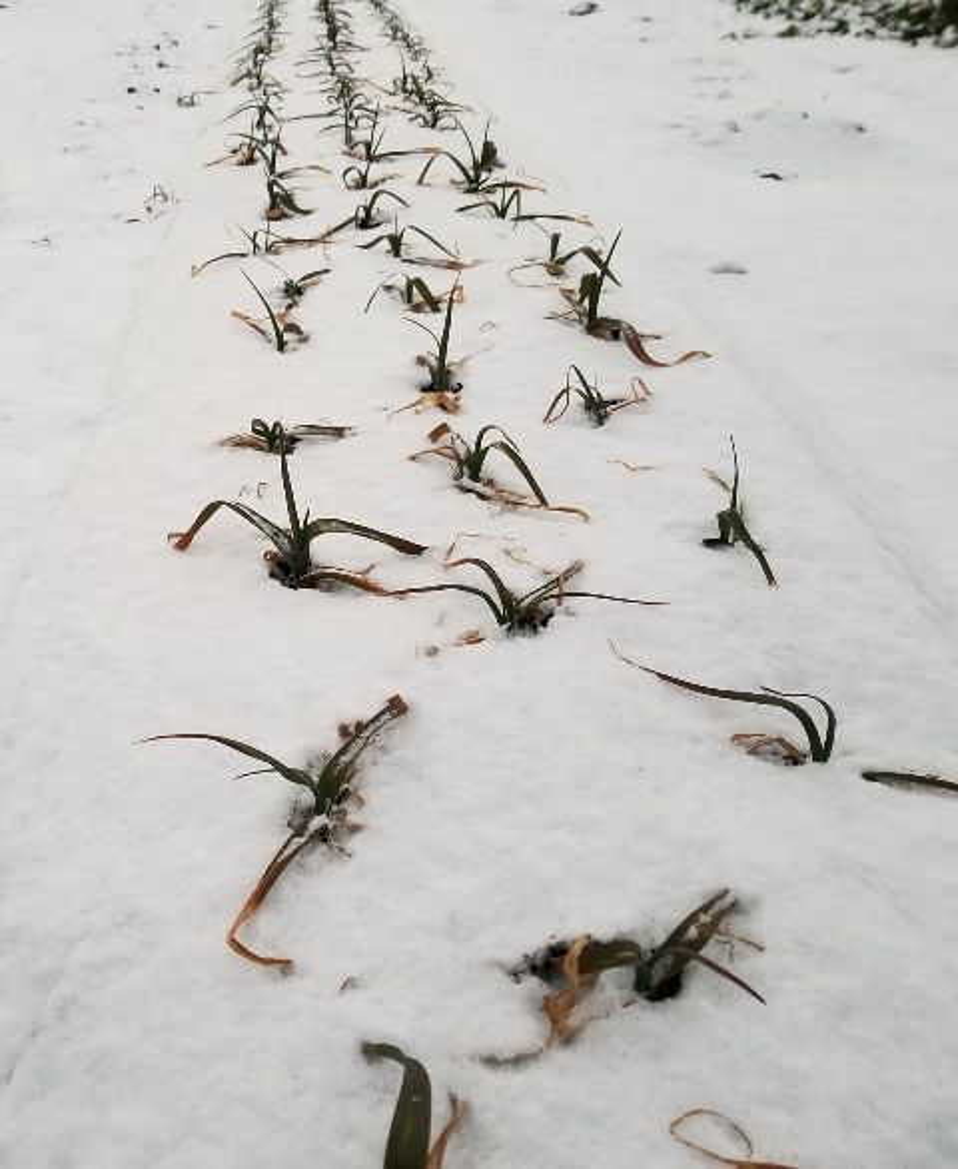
(1) What does the clump of green leaves at (308, 816) measure across? In centimetres, please. No need to be exact. Write numbers in words.
Solution: twenty-seven centimetres
(2) How far off is the clump of green leaves at (308, 816) from whoever took this picture? In centimetres, please. No need to be exact. Write numbers in words.
Solution: one hundred seven centimetres
(3) What's the depth to the curled dry leaf at (262, 894)? In centimetres, please. No need to be exact. Write numbers in words.
Solution: ninety-nine centimetres
